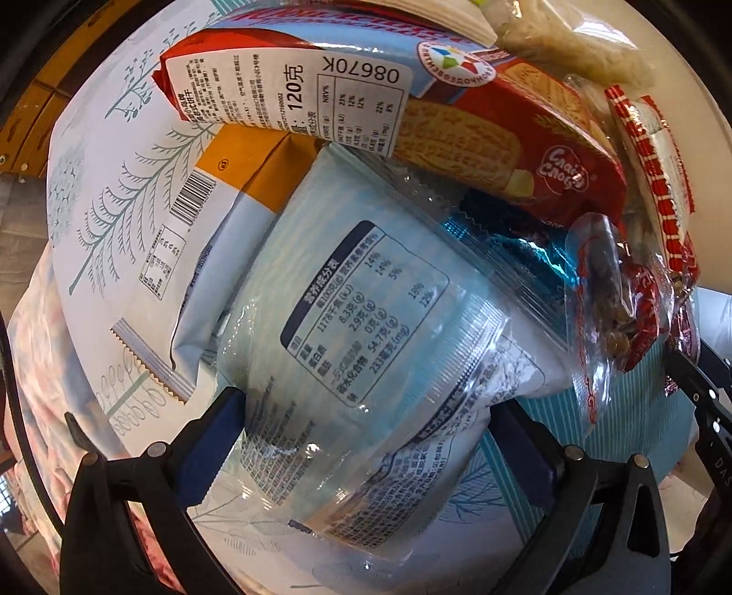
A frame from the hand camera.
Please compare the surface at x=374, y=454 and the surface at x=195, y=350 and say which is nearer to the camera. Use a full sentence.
Between the surface at x=195, y=350 and the surface at x=374, y=454, the nearer to the camera turns out to be the surface at x=374, y=454.
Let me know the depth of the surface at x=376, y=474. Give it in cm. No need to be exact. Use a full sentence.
Measured from the camera, the surface at x=376, y=474 is 8 centimetres away.
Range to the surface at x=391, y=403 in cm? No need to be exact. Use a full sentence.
The surface at x=391, y=403 is at a depth of 8 centimetres.
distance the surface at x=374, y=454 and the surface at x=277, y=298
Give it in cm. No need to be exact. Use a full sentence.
The surface at x=277, y=298 lies at a distance from the surface at x=374, y=454 of about 6 centimetres.
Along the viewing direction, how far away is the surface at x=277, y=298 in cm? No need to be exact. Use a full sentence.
The surface at x=277, y=298 is at a depth of 8 centimetres.
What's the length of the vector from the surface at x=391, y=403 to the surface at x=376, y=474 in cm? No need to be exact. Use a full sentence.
In the real scene, the surface at x=391, y=403 and the surface at x=376, y=474 are separated by 3 centimetres, point to point.
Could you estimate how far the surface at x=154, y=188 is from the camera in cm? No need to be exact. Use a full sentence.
Measured from the camera, the surface at x=154, y=188 is 9 centimetres away.
